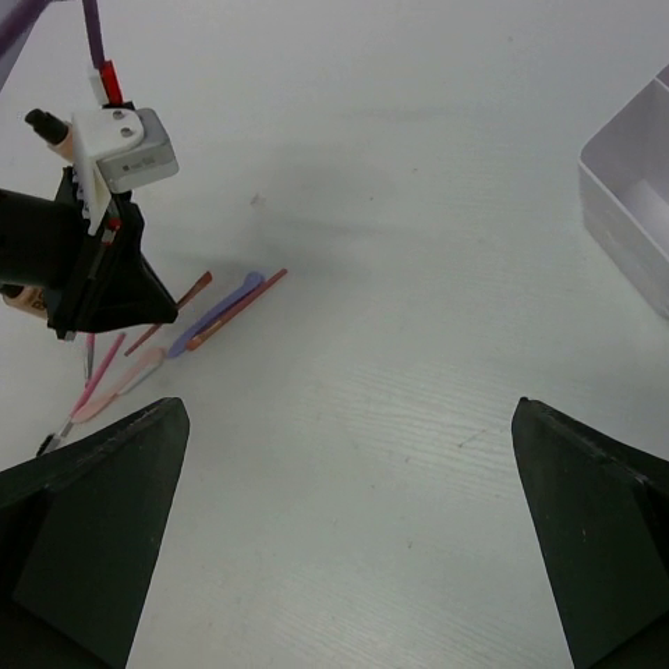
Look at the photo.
[request] Give the distance from the end effector fingertips to the orange pencil near (254, 296). (Unit: inches)
[reply] 12.1
